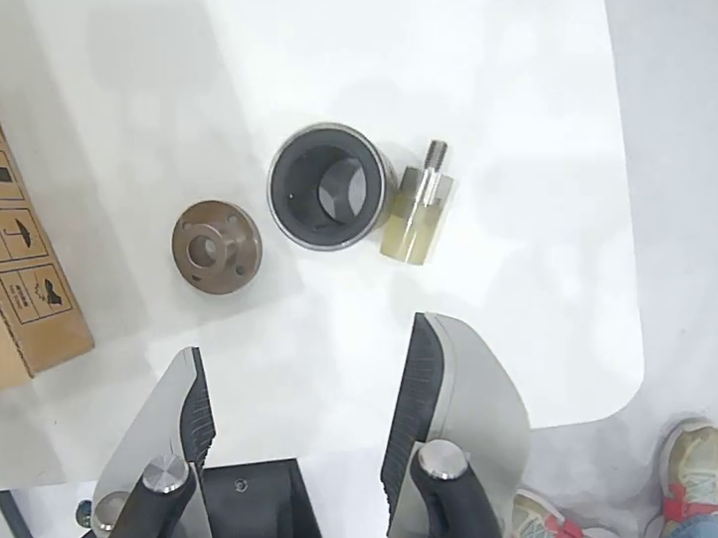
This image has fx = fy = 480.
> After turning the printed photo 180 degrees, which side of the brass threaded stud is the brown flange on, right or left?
right
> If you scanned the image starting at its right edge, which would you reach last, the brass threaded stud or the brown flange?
the brown flange
